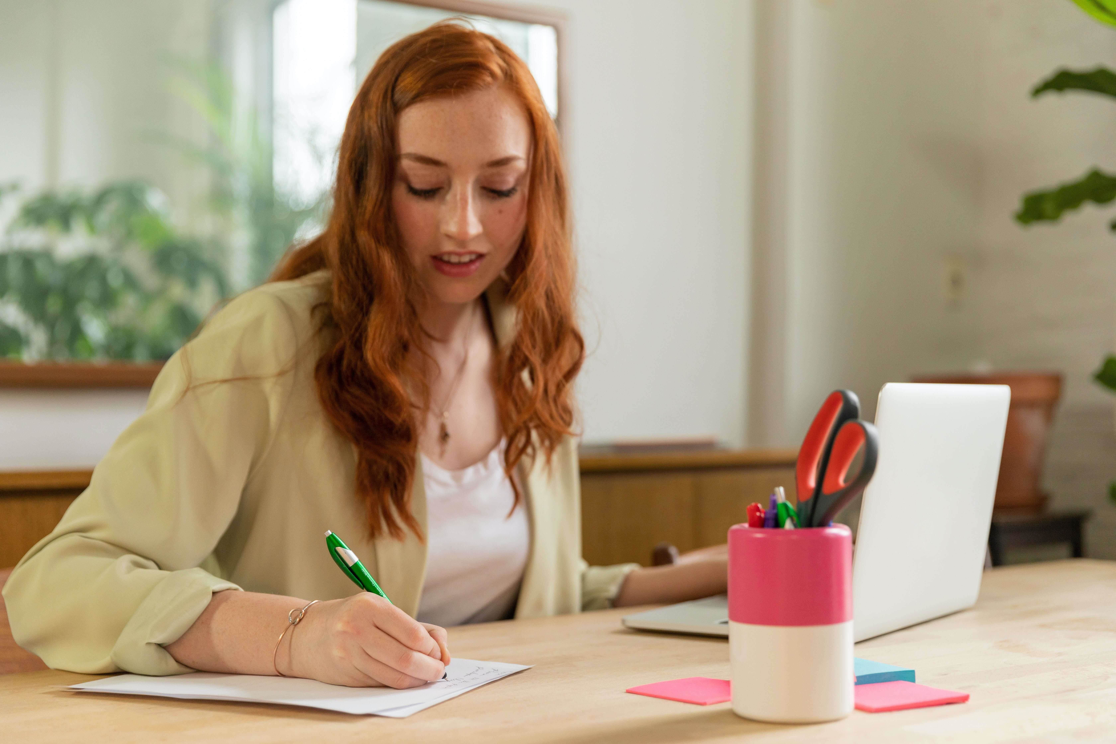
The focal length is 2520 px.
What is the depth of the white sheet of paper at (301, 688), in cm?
173.3
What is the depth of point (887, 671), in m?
1.734
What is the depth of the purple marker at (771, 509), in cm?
163.7
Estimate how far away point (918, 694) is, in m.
1.693
